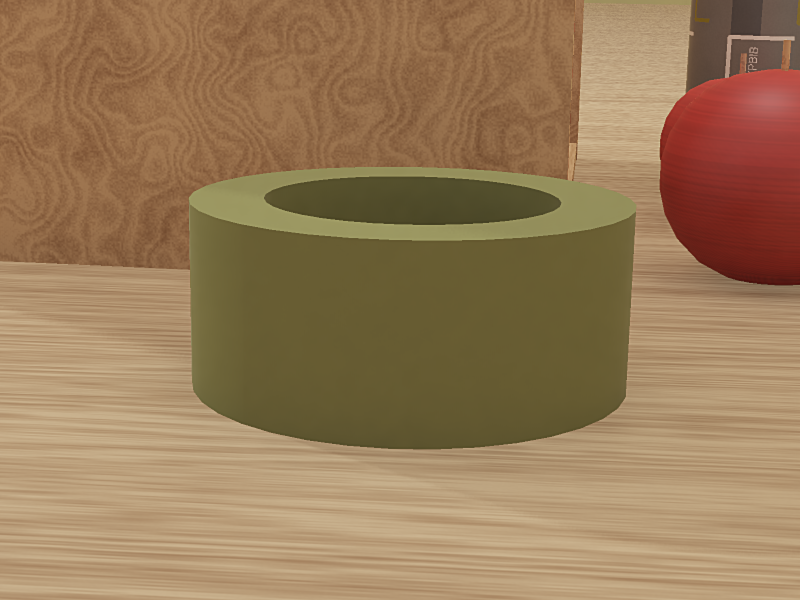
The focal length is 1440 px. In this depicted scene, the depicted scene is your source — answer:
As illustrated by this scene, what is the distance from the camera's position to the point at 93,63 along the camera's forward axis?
493 mm

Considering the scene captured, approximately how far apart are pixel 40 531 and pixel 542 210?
16.7cm

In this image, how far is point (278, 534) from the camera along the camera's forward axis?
10.84 inches

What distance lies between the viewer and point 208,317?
34.6cm

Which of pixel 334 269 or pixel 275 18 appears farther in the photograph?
pixel 275 18

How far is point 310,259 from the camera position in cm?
31.9

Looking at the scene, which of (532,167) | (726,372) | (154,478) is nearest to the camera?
(154,478)

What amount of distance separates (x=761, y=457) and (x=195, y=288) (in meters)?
0.141

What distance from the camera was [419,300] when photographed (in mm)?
316

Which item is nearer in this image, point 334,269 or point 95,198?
point 334,269

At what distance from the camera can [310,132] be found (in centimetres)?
48.9

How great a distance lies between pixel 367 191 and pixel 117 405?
0.097 m

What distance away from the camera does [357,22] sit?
0.478 metres

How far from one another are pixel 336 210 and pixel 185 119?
11.4cm

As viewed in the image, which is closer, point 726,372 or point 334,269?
point 334,269

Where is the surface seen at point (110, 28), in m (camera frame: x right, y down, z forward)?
(-0.099, -0.093, 0.490)

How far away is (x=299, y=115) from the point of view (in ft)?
1.601

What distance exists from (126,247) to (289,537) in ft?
0.830

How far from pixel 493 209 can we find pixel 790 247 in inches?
4.72

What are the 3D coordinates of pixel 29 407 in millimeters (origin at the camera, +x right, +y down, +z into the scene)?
(-90, 26, 350)

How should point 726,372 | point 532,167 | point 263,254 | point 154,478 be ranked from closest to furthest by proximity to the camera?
point 154,478 → point 263,254 → point 726,372 → point 532,167

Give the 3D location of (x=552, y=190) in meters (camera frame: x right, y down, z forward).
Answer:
(0.041, -0.029, 0.385)

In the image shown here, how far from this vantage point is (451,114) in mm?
481
